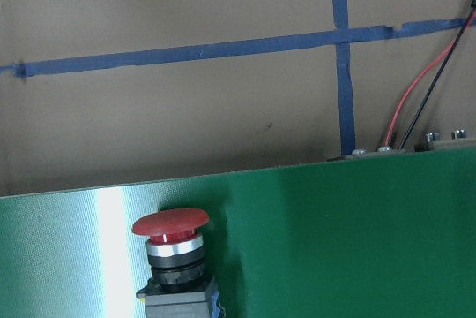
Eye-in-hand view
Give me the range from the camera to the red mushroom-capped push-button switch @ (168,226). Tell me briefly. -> The red mushroom-capped push-button switch @ (168,226) lies at roughly 21.1 cm from the camera.
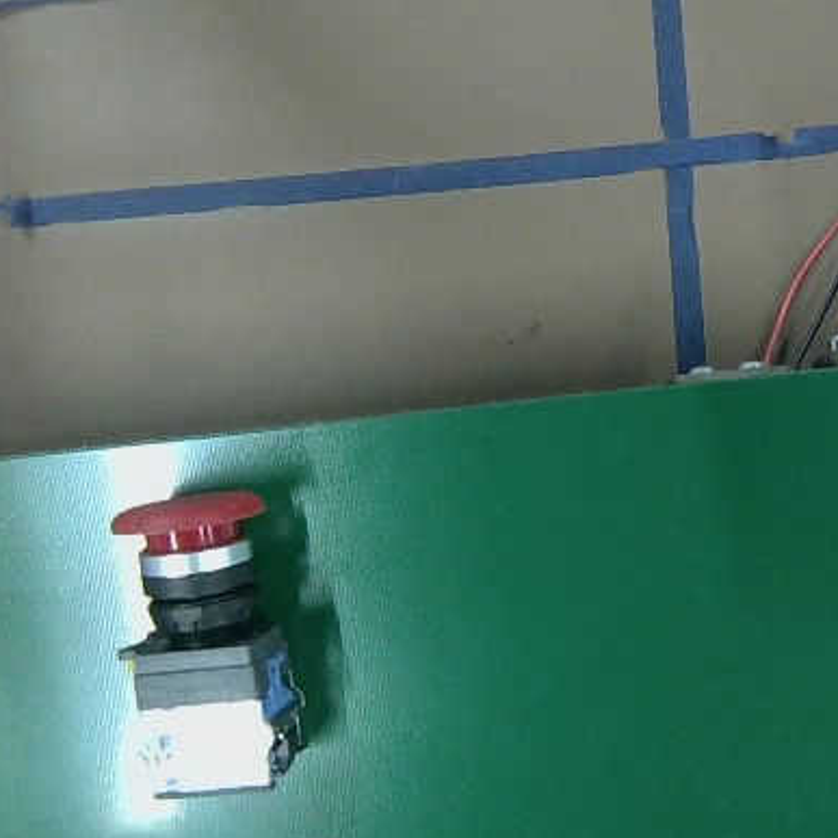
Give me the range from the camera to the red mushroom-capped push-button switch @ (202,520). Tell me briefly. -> The red mushroom-capped push-button switch @ (202,520) lies at roughly 27.2 cm from the camera.
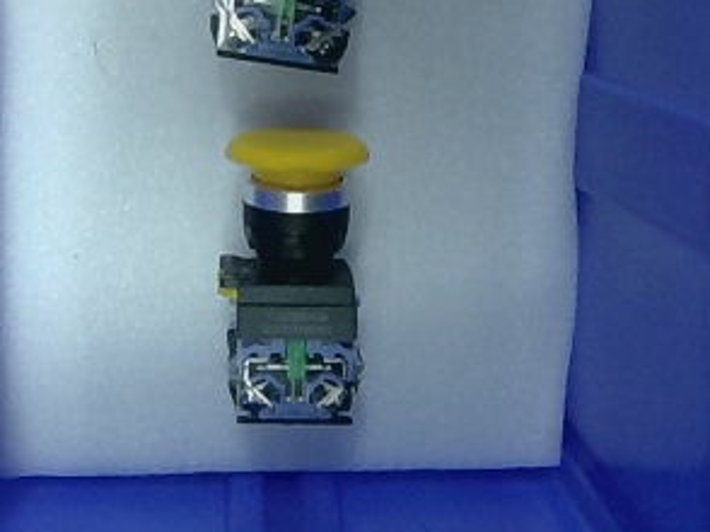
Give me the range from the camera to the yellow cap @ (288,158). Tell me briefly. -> The yellow cap @ (288,158) lies at roughly 29.6 cm from the camera.
